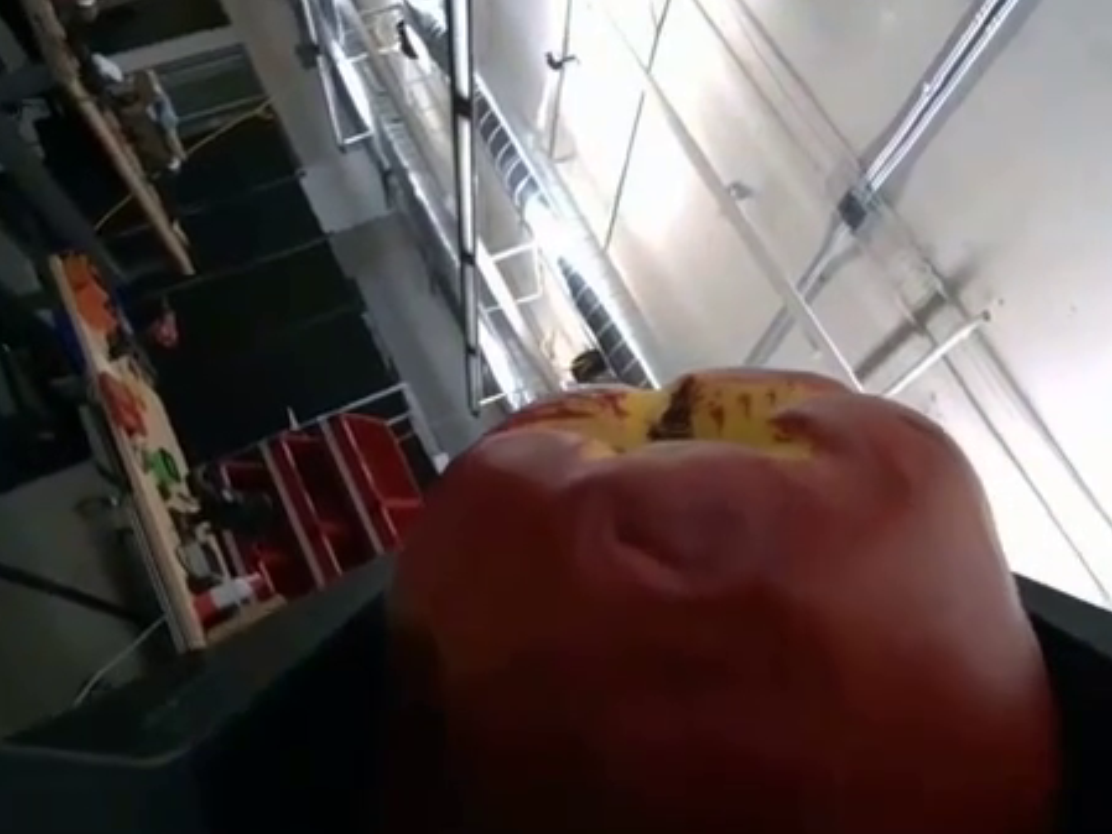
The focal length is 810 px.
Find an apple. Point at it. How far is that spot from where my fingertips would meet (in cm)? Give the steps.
Where the fingertips would meet: at (686, 590), depth ≈ 11.0 cm
Apple: at (724, 694), depth ≈ 6.8 cm
Forward = object depth - fingertip depth = 6.8 - 11.0 = -4.2 cm
Right of the fingertips ≈ -0.1 cm
Down from the fingertips ≈ 0.2 cm
Distance = sqrt(forward^2 + right^2 + down^2) = sqrt((-4.2)^2 + (-0.1)^2 + 0.2^2) = 4.2 cm
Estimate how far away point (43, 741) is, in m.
0.057
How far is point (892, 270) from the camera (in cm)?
307.1
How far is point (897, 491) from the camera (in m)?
0.079
